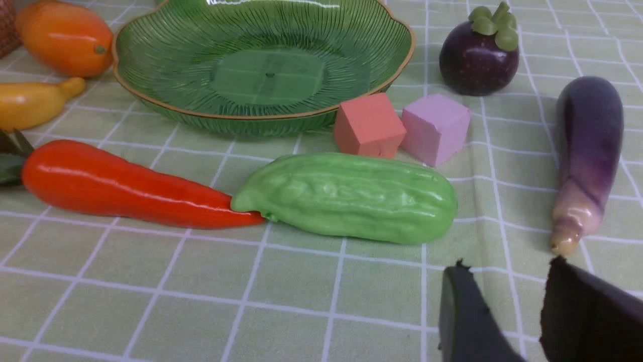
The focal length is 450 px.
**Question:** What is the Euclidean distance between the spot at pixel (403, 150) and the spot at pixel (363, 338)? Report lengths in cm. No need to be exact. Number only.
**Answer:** 16

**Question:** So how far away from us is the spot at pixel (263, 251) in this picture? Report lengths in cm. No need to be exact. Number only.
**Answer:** 27

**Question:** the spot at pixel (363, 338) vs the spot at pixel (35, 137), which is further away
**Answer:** spot at pixel (35, 137)

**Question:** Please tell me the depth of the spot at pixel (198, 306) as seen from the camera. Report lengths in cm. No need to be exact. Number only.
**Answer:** 24

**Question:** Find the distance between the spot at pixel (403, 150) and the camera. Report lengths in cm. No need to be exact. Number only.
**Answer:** 34

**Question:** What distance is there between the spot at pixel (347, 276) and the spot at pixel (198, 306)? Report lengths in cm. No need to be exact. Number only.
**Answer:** 8

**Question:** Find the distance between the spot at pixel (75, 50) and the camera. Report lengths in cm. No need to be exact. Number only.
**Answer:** 37

